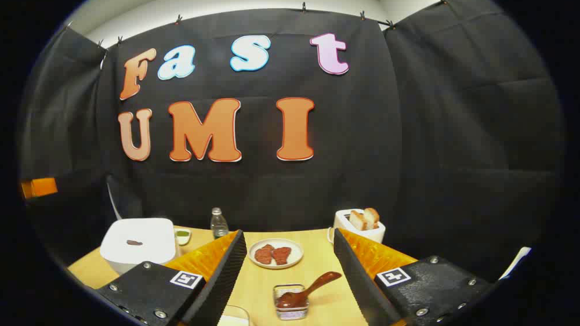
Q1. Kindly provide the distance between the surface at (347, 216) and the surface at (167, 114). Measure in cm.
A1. roughly 94.6 cm

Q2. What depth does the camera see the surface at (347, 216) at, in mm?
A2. roughly 642 mm

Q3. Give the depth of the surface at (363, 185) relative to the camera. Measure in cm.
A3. roughly 88.0 cm

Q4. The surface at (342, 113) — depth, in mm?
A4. roughly 814 mm

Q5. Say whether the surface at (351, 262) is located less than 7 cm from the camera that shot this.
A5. nope

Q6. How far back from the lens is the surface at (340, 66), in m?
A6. roughly 0.770 m

